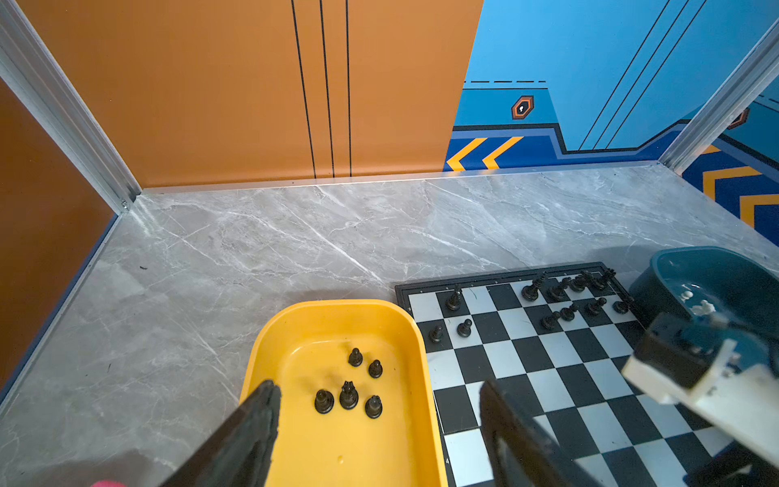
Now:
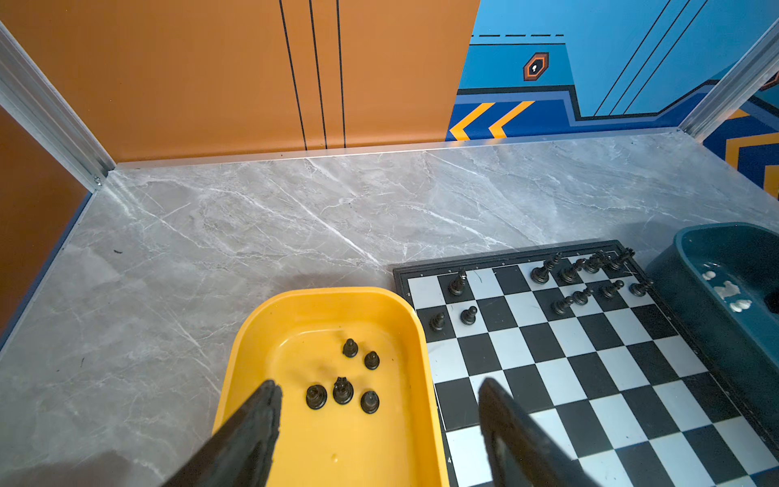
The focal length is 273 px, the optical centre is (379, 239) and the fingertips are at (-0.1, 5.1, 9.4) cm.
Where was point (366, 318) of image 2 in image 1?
[370, 330]
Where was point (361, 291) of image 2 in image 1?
[366, 303]
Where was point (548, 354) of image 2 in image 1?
[538, 364]
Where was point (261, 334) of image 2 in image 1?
[275, 343]
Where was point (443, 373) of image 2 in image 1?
[441, 381]
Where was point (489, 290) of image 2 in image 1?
[483, 306]
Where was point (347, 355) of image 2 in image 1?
[352, 364]
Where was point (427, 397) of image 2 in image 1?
[427, 403]
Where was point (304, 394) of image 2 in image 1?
[313, 399]
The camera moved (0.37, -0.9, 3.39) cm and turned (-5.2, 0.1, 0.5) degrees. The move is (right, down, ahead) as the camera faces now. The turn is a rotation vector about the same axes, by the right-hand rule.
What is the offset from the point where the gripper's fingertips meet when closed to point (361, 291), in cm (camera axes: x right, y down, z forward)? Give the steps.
Same point in image 1: (366, 303)
Lens distortion: small
Without the rotation = (366, 303) rotated by (5.2, -0.1, -0.5) degrees = (366, 277)
Shift in y = 277 − 291 = -14 px
Pixels from centre = 277 − 239 = 38 px
Depth = (focal length × move down − pixels from centre × move ahead) ÷ shift = (273 × (-0.9) − 38 × 3.39) ÷ (-14) = (-245.7 − 128.82) ÷ (-14) = -374.52 ÷ (-14) = 26.8 cm
Right of the camera ≈ -1.8 cm
Down from the camera ≈ 4.8 cm
From the fingertips = (right, down, depth) − fingertips = (-1.8, 4.8, 26.8) − (-0.1, 5.1, 9.4) = (-1.7, -0.3, 17.4) cm
Would the fingertips close on that exact spot? no
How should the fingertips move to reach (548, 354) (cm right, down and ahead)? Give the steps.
Same point in image 1: (538, 364)
Lens distortion: small
Without the rotation = (538, 364) rotated by (5.2, -0.1, -0.5) degrees = (533, 334)
Shift in y = 334 − 354 = -20 px
Pixels from centre = 334 − 239 = 95 px
Depth = (focal length × move down − pixels from centre × move ahead) ÷ shift = (273 × (-0.9) − 95 × 3.39) ÷ (-20) = (-245.7 − 322.05) ÷ (-20) = -567.75 ÷ (-20) = 28.4 cm
Right of the camera ≈ 17.6 cm
Down from the camera ≈ 11.2 cm
From the fingertips = (right, down, depth) − fingertips = (17.6, 11.2, 28.4) − (-0.1, 5.1, 9.4) = (17.7, 6.1, 19.0) cm
Would the fingertips close on that exact spot? no
